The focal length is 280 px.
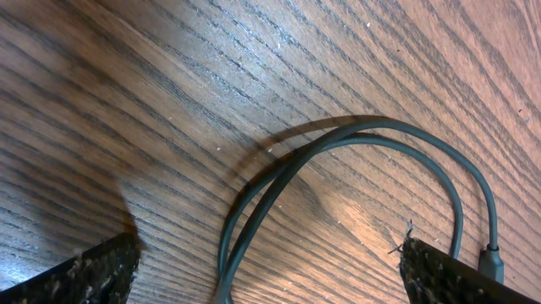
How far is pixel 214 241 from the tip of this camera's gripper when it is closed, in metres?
0.025

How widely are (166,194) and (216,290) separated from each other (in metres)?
0.051

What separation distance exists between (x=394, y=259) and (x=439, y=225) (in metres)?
0.035

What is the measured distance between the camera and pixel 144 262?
0.327 feet

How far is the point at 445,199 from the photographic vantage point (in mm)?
157

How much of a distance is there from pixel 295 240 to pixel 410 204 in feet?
0.225

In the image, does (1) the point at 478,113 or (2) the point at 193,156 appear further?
(1) the point at 478,113

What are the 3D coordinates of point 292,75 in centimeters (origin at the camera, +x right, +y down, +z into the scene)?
(0.7, -2.7, 9.6)

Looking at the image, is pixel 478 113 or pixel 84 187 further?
pixel 478 113

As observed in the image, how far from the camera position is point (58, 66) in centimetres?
7.1

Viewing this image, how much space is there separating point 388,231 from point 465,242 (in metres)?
0.079

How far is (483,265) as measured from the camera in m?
0.200

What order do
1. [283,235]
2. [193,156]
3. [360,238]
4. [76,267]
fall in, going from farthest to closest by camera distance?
[360,238] > [283,235] > [193,156] > [76,267]

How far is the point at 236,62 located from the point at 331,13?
0.037 metres

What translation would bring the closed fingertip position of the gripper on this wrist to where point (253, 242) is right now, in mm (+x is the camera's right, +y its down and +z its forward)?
(-7, 4, 20)

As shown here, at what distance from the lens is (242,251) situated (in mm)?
112

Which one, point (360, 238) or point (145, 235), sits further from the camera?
point (360, 238)

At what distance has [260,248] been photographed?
11.8cm

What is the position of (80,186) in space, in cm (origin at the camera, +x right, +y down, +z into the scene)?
(-5.8, 1.0, 8.3)

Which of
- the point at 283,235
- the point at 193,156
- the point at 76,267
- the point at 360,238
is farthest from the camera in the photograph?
the point at 360,238

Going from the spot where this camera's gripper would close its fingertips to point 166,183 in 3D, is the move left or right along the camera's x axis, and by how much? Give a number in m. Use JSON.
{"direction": "left", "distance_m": 0.034}

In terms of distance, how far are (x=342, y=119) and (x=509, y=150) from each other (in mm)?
128

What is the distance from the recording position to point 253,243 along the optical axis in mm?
116

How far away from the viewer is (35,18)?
0.217ft

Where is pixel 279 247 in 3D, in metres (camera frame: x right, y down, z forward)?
(0.004, 0.042, 0.122)

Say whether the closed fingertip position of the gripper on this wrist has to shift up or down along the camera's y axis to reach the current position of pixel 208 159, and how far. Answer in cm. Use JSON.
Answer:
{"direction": "up", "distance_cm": 3.1}

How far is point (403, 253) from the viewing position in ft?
0.309
